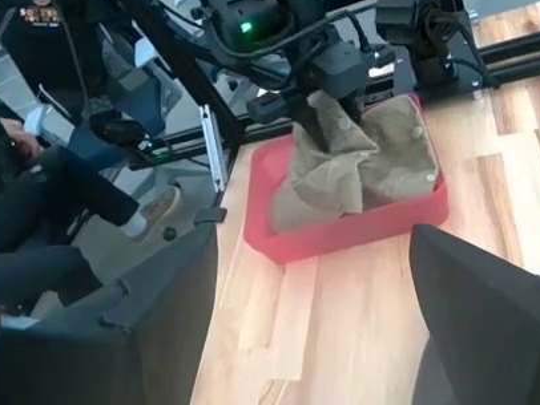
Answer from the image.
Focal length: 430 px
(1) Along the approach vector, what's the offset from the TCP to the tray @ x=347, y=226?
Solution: 361 millimeters
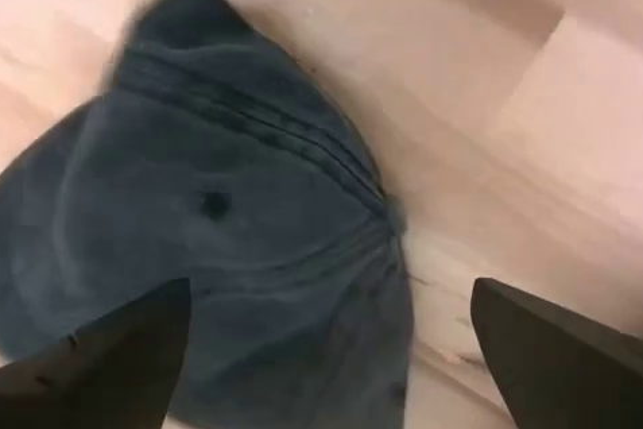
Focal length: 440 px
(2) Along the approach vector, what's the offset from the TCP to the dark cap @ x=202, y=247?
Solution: 55 millimeters
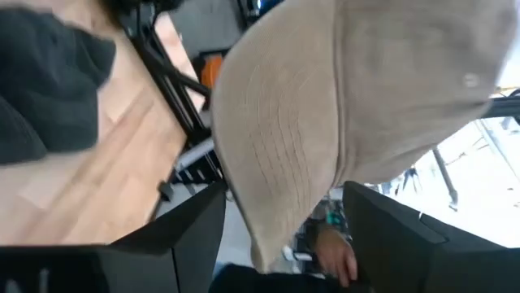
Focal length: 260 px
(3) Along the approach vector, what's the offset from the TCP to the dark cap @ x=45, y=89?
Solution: 239 millimeters
